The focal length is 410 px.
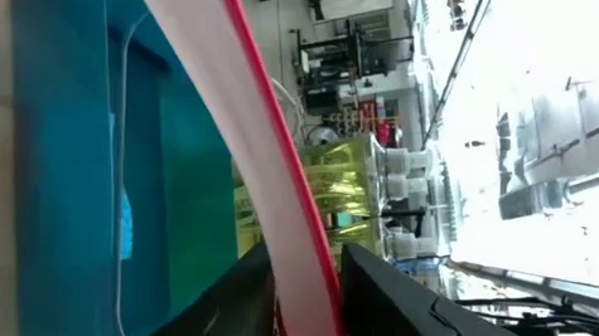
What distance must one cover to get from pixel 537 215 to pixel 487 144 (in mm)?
1008

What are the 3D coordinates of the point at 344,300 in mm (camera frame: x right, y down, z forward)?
(11, 32, 97)

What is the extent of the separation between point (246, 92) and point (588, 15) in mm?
3842

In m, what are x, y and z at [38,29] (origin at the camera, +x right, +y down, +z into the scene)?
(-0.145, -0.077, 0.222)

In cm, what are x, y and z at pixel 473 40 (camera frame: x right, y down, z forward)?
(184.3, -134.9, 452.7)

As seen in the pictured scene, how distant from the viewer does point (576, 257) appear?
3216mm

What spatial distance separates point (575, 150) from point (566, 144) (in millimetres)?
110

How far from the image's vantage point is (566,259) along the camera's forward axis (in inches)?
131.09

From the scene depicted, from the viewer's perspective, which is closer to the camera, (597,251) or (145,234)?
(145,234)

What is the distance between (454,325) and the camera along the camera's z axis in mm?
64

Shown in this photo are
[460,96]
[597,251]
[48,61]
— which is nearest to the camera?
[48,61]

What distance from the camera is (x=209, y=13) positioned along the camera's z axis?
6.7 cm

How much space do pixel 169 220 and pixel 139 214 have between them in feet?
0.149

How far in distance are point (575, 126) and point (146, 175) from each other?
12.027 feet

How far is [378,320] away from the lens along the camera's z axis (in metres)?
0.075

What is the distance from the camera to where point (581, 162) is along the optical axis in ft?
10.428

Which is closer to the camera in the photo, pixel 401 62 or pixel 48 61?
pixel 48 61

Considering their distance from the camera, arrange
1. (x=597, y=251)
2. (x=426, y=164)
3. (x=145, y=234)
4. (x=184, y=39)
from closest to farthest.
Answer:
1. (x=184, y=39)
2. (x=145, y=234)
3. (x=426, y=164)
4. (x=597, y=251)

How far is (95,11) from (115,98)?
0.389 feet

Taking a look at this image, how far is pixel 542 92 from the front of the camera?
3.691m

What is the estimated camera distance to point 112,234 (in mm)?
196

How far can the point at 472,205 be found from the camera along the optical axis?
4538mm

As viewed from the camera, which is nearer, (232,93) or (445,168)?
(232,93)
